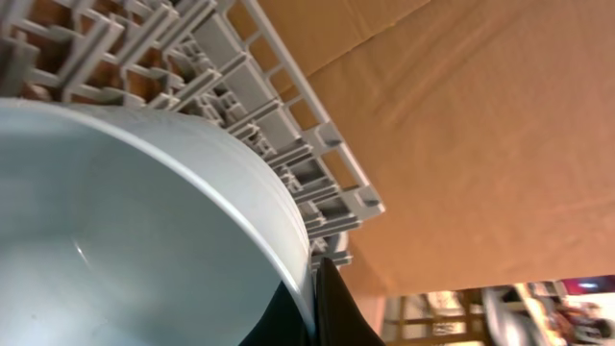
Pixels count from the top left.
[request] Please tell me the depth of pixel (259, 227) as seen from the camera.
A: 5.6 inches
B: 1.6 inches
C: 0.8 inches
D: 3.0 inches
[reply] D
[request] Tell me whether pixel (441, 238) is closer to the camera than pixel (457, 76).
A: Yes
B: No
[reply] B
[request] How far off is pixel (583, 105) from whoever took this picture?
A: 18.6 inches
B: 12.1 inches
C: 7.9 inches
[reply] B
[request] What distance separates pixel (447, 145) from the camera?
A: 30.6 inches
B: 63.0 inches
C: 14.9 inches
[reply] C
